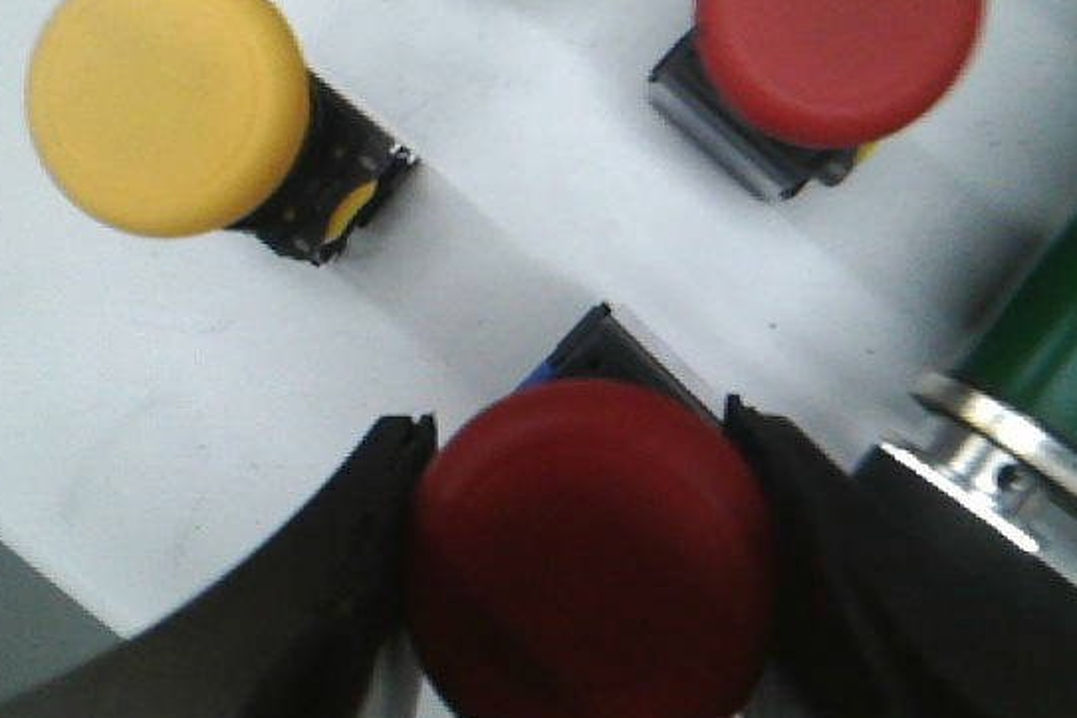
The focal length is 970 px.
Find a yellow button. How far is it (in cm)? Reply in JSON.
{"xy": [169, 78], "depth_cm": 13.2}
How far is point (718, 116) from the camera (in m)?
0.170
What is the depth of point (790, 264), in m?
0.203
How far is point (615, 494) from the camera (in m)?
0.095
